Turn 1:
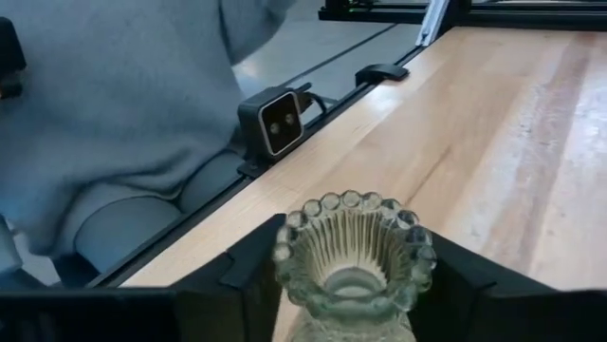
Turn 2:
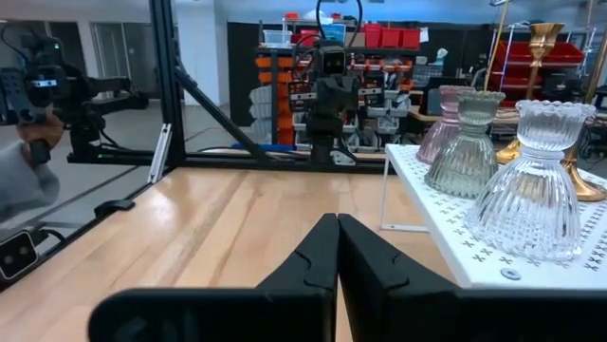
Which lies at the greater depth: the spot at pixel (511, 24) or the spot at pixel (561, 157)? spot at pixel (511, 24)
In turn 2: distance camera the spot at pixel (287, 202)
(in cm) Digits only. 58.5
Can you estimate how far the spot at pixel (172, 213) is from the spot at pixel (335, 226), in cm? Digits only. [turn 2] 49.9
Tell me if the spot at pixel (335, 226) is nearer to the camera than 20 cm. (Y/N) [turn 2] Y
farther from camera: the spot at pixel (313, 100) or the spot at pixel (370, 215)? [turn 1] spot at pixel (313, 100)
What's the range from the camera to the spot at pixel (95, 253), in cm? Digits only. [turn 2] 40.9
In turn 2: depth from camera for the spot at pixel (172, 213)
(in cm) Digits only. 52.7
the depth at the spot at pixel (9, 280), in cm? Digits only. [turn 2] 34.3
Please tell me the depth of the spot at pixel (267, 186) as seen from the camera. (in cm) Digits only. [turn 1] 23.9
